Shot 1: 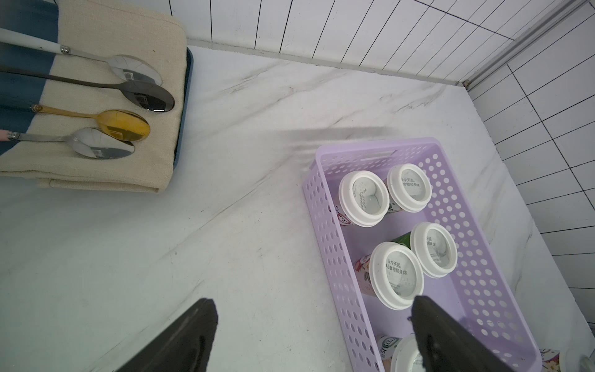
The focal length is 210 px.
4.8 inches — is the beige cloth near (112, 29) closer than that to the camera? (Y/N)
N
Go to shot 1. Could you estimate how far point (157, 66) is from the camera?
About 11.3 inches
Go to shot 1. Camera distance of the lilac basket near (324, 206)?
About 10.5 inches
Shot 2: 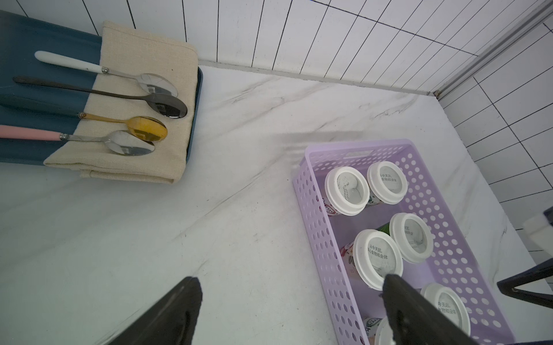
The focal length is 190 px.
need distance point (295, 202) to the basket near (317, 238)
About 2.8 inches
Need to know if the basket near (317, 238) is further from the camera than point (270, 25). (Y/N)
N
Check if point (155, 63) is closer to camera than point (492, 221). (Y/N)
Y
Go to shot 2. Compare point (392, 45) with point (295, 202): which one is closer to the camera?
Point (295, 202)
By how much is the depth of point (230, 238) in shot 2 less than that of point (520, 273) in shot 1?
7.6 inches
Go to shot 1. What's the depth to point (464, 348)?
About 2.7 inches
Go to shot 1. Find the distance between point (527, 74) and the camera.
About 21.7 inches
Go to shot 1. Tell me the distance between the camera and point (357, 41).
About 18.0 inches
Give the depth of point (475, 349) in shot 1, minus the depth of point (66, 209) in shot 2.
-6.4 inches
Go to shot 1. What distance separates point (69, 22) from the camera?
About 10.0 inches
